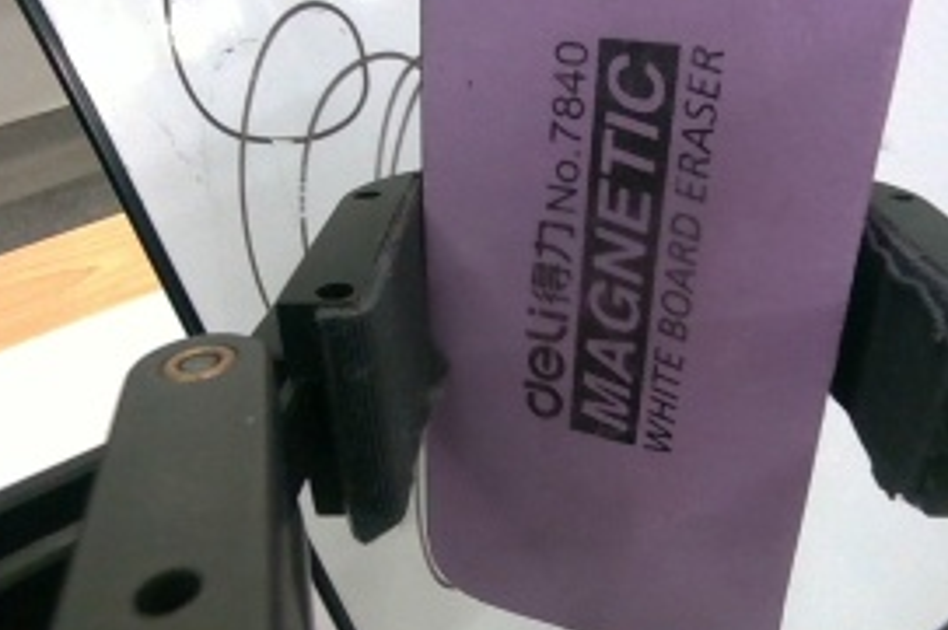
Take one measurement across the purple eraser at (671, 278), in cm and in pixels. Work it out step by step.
True size ≈ 5.3 cm
Endpoints: (432, 278), (848, 278)
Size in the image = 848 - 432 = 416 px
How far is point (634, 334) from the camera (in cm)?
9.7
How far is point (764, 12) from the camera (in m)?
0.08
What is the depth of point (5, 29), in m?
1.21
